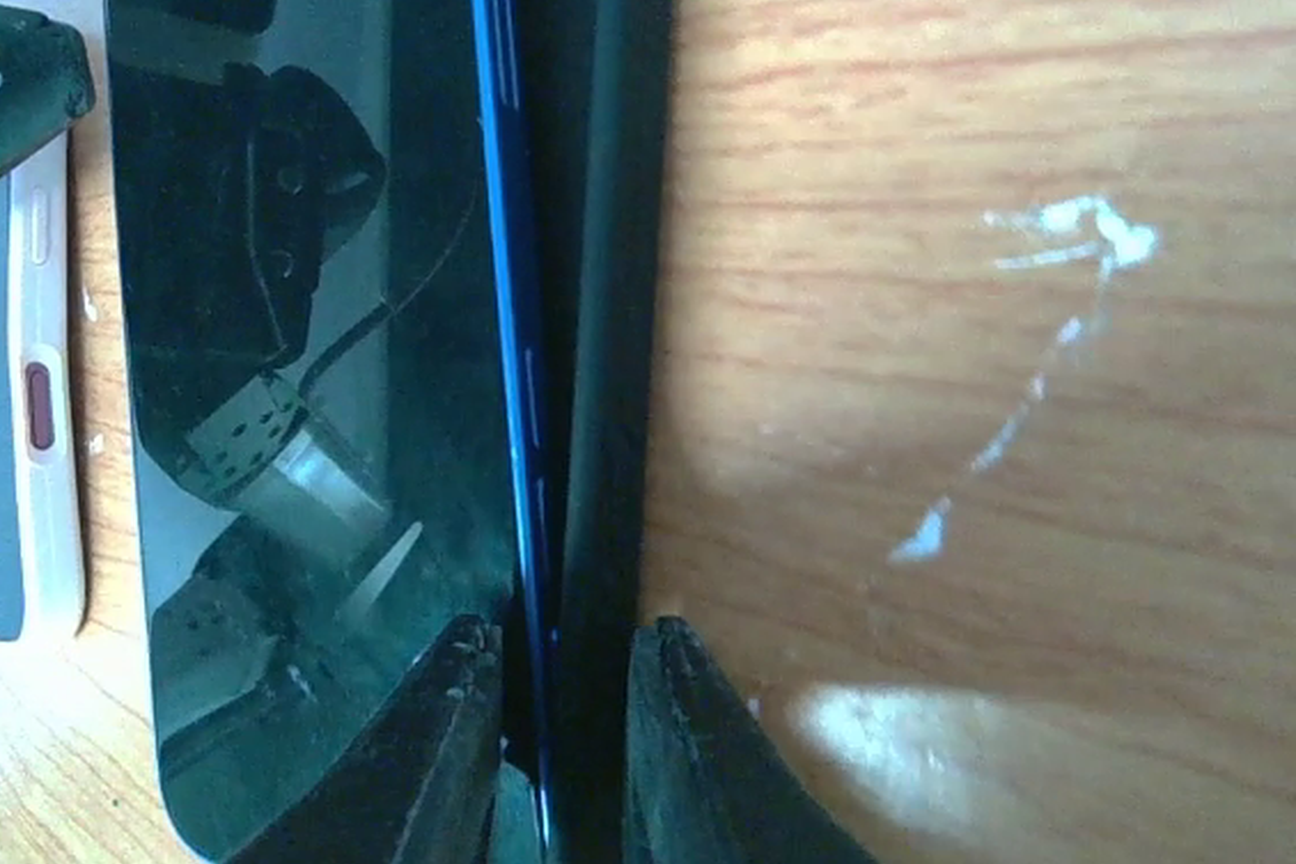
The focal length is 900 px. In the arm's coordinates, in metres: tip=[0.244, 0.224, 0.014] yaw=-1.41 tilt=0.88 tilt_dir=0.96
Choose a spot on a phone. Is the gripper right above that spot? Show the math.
Phone: pixel (324, 202)
Spot straight below the gripper: (575, 651)
Gap right in the image ≈ -0.034 m
Gap up in the image ≈ 0.053 m
Image right, in the arm's axes = (cos(yaw), sin(yaw)) = (cos(-1.41), sin(-1.41)) = (0.160, -0.987)
Image up, in the arm's axes = (-sin(yaw), cos(yaw)) = (0.987, 0.160)
Move = gap right * image right + gap up * image up = -0.034 * (0.160, -0.987) + 0.053 * (0.987, 0.160) = (0.047, 0.042) m
Target = tip + move = (0.244, 0.224) + (0.047, 0.042) = (0.291, 0.266) m
Length of the move = sqrt(0.047^2 + 0.042^2) = 0.063 m
Lined up (within 0.02 m)? 0.063 >= 0.02, so no
